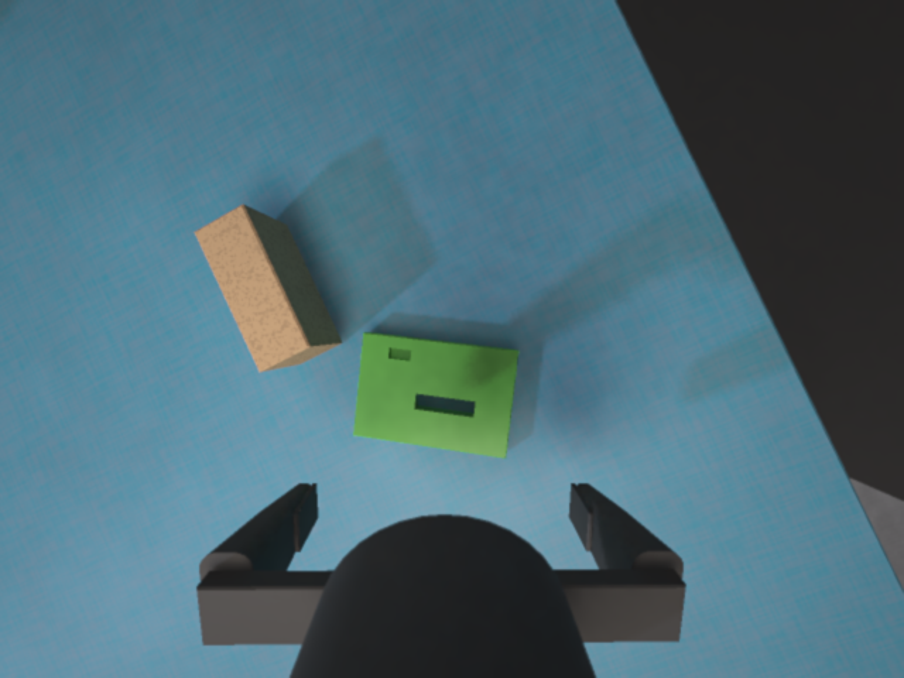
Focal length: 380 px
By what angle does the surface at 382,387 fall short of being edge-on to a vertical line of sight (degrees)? 90 deg
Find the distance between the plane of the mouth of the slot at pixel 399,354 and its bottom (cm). 0.4cm
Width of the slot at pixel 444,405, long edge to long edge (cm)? 0.7cm
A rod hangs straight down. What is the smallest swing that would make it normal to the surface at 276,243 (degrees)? 90 deg
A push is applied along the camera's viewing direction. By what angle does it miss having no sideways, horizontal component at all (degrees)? 7 deg
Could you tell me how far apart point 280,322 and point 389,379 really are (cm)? 5.2cm
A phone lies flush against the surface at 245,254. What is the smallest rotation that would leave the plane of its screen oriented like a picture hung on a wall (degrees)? 90 deg
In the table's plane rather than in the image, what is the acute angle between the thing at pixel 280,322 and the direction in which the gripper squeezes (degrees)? 64 deg
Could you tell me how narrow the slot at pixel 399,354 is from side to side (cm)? 0.5cm
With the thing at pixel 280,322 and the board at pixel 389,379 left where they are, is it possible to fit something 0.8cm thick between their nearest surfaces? yes
